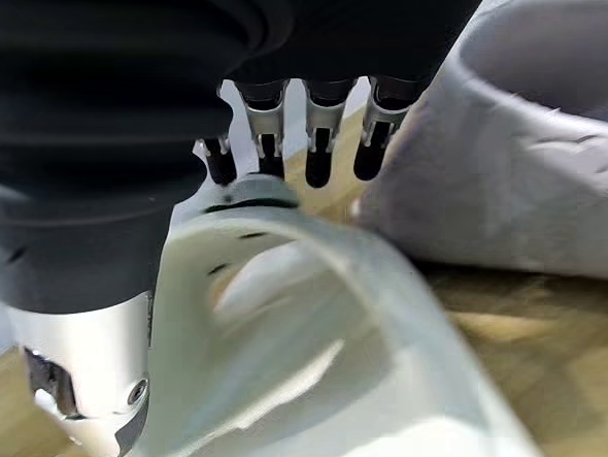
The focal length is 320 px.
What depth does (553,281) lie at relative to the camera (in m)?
0.189

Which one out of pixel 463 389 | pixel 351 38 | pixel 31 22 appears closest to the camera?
pixel 31 22

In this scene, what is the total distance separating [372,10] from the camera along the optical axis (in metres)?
0.067

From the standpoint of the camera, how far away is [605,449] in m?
0.141

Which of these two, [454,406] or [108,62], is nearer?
[108,62]

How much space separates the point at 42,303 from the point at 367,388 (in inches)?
5.84

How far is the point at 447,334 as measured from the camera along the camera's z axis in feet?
0.493

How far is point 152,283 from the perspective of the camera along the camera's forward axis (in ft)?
0.247

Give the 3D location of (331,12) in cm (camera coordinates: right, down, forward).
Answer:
(0.5, -4.2, 6.6)

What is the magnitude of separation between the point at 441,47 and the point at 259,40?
0.154 feet

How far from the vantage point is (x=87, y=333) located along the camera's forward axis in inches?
2.70

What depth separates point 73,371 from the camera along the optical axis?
0.071 meters

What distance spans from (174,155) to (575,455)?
202 mm

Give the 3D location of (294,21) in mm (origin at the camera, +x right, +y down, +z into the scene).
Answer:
(-2, -40, 65)

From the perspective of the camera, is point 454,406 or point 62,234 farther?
point 454,406

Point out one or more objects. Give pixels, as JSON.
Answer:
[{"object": "grey slipper", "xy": [540, 161]}]

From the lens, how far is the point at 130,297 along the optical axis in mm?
71
